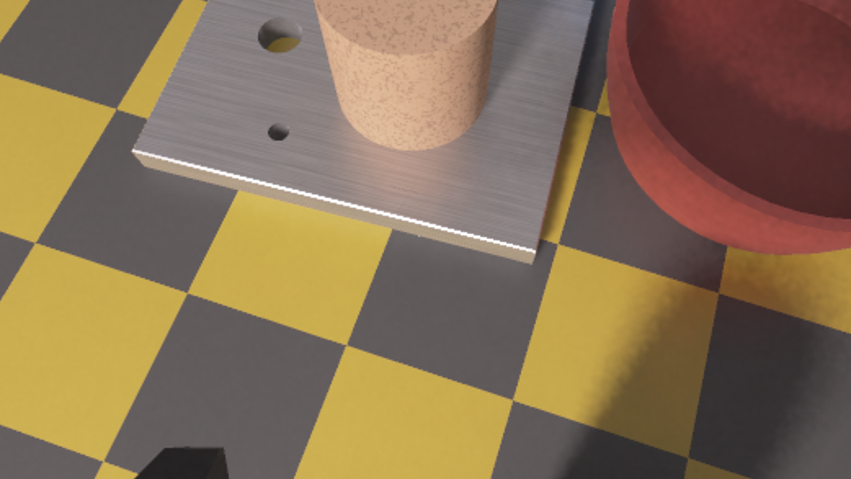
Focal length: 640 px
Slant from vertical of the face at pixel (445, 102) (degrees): 0°
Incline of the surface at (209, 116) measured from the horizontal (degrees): 0°
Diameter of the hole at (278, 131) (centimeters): 0.6 cm
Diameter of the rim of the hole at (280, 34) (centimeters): 1.4 cm
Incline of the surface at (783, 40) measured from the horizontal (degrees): 0°
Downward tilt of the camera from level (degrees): 67°
